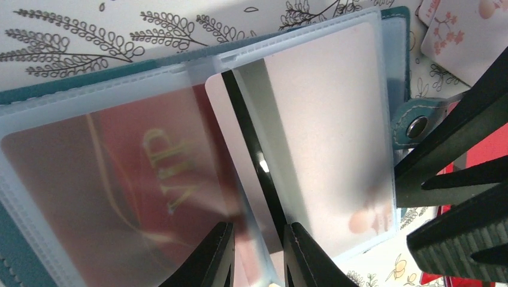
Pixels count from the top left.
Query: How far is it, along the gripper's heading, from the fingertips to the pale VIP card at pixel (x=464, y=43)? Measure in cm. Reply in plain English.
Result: In the pointing direction, the distance still to close between the jaws and the pale VIP card at pixel (x=464, y=43) is 6.5 centimetres.
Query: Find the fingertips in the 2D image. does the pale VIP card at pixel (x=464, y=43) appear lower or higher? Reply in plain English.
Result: In the 2D image, the pale VIP card at pixel (x=464, y=43) appears higher than the fingertips.
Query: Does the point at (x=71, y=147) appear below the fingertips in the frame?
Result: No.
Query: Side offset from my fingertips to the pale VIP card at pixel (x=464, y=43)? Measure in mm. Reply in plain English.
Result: The lateral shift required before the jaws line up with the pale VIP card at pixel (x=464, y=43) is 101 millimetres right.
